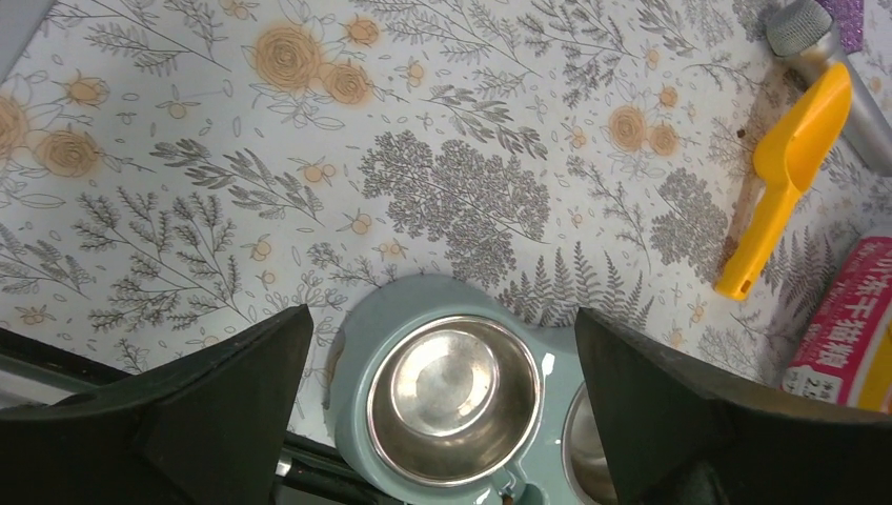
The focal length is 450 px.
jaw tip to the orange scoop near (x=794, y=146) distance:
41.8 cm
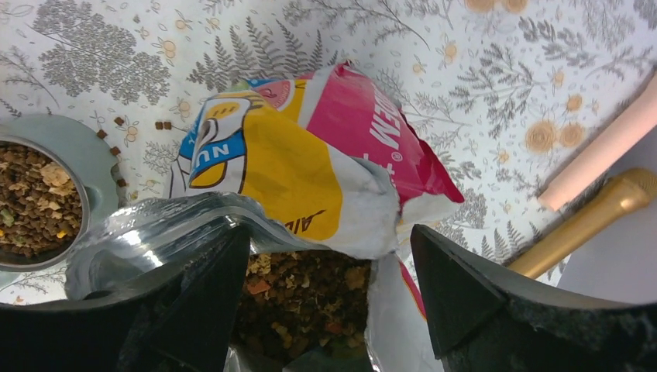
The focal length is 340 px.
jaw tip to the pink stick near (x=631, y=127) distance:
43.3 cm
